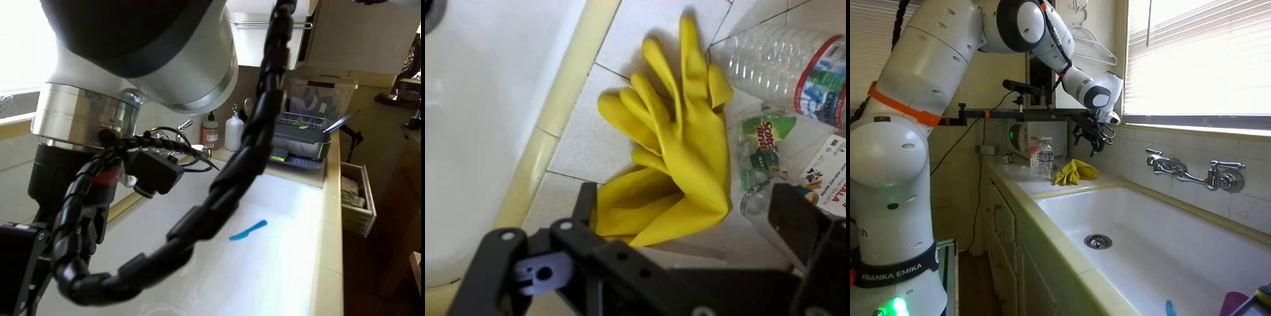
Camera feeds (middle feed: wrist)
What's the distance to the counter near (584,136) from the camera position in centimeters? roughly 30.7 cm
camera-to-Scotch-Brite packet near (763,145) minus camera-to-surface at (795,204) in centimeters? roughly 27.9 cm
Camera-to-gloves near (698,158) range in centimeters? roughly 29.2 cm
